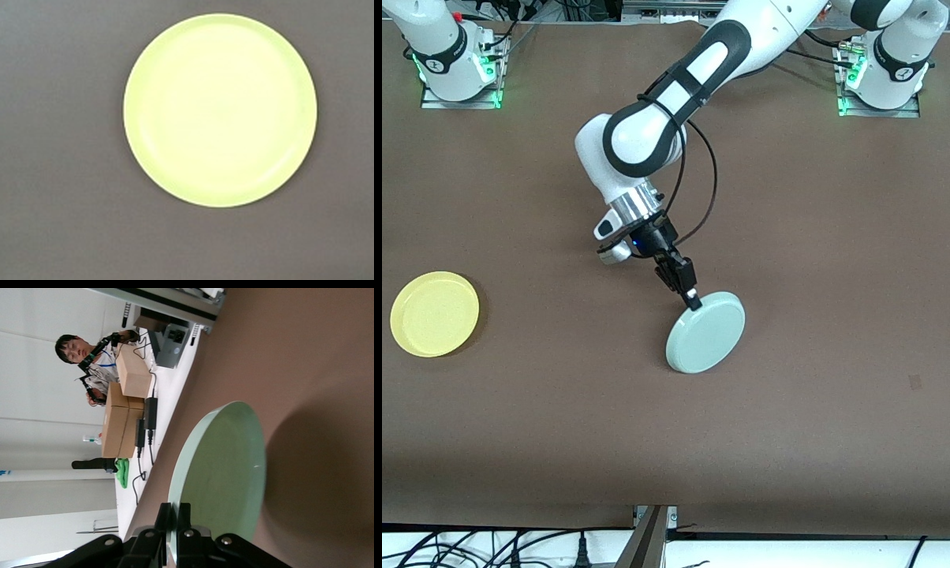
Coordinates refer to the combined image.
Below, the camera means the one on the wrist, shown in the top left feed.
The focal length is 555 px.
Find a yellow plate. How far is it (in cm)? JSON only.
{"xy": [219, 110], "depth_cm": 54.3}
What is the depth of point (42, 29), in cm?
54.5
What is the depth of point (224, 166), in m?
0.552
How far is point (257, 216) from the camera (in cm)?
56.4
